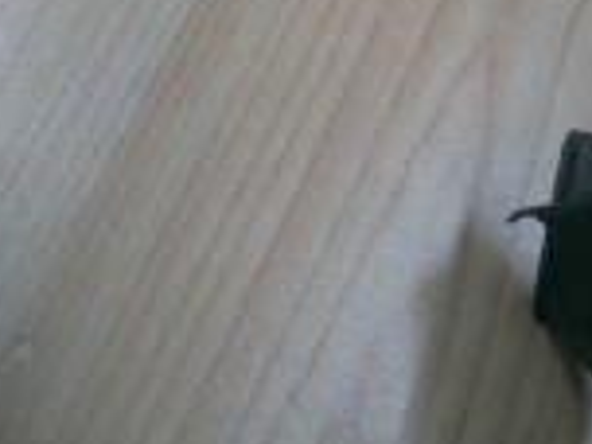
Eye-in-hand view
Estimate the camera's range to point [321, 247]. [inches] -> Somewhere near 4.2 inches.
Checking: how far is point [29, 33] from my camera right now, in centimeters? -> 10.8 centimeters, roughly.
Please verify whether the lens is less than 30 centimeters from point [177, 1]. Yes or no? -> Yes
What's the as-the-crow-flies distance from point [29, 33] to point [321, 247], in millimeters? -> Roughly 48 millimeters.
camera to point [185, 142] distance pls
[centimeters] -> It's 10.7 centimeters away.
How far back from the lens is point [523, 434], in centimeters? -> 10.2 centimeters or so.
